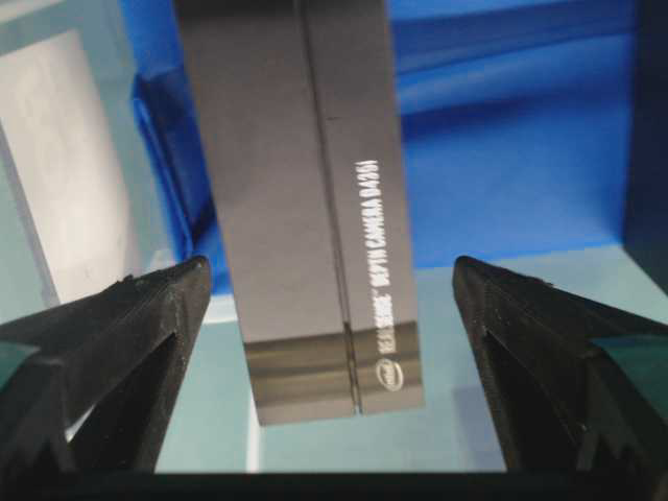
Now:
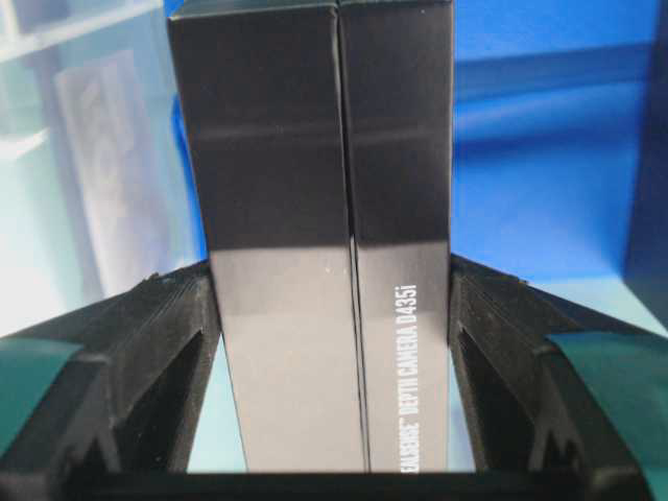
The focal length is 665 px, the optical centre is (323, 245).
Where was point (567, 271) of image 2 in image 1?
[562, 242]
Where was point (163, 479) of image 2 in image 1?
on the gripper
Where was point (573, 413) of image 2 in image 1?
on the gripper
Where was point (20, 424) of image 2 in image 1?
on the gripper
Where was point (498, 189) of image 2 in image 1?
[484, 159]
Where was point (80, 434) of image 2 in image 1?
on the gripper
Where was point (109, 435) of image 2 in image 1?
on the gripper
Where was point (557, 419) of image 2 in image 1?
on the gripper
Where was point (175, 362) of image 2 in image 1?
on the gripper
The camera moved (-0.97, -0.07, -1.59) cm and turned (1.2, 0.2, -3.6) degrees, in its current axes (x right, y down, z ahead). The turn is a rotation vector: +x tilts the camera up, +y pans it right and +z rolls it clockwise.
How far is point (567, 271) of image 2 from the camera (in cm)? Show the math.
Match in image 1: (562, 242)
Lens distortion: small
Corrected for the turn = (562, 242) rotated by (-1.2, -0.2, 3.6) degrees = (559, 271)
Disparity in x = 559 - 567 = -8 px, too small to triangulate
Estimated depth ~ 31.1 cm
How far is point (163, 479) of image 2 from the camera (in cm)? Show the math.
Match in image 1: it moves with the camera, so can't triangulate
Estimated depth ~ 8.0 cm
